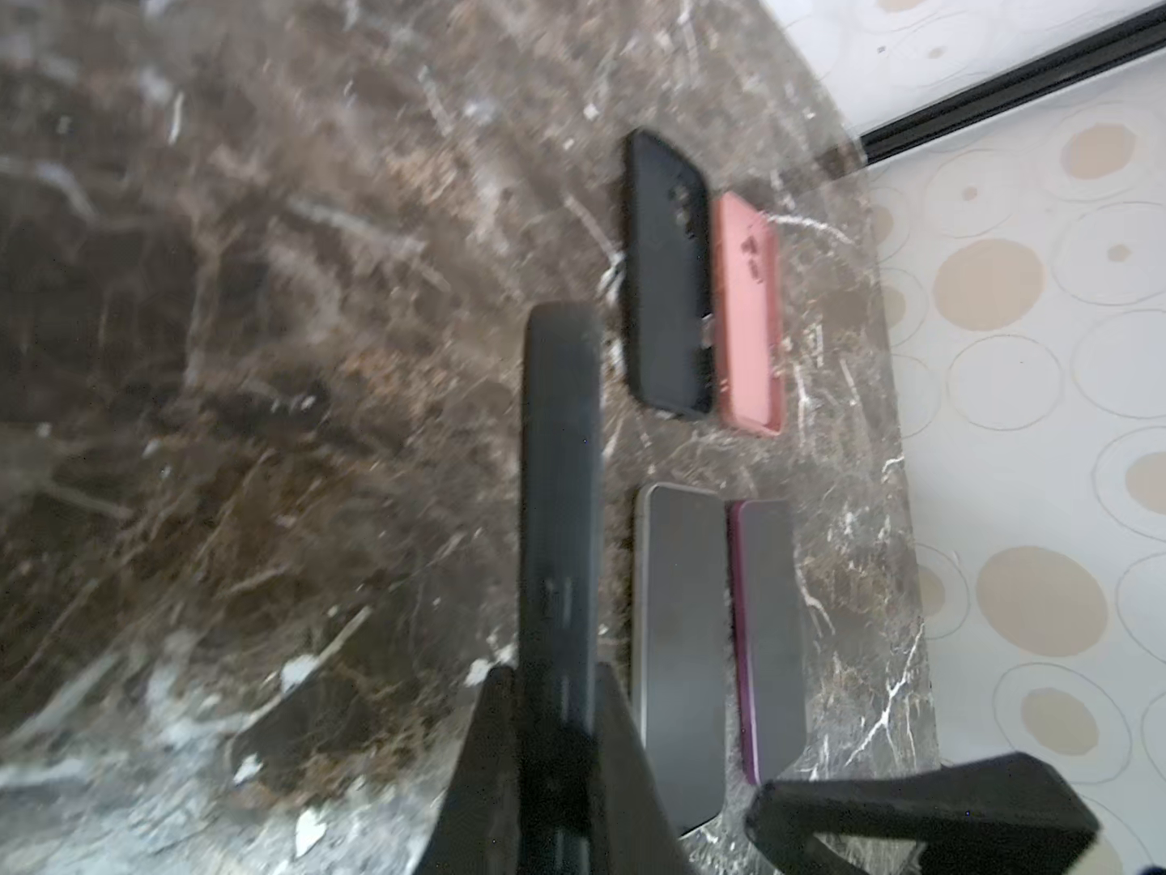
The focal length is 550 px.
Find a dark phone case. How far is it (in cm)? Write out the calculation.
Pixel: (669, 353)
Opposite edges: (666, 144), (670, 411)
Span in the image = √((670 - 666)² + (411 - 144)²) = 267 px
Real span ≈ 15.0 cm
Distance from the camera = focal length × real span / span in the image = 550 × 15.0 / 267 = 30.9 cm
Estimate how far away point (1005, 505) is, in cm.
61.2
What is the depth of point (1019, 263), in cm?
63.2
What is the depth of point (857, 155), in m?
0.666
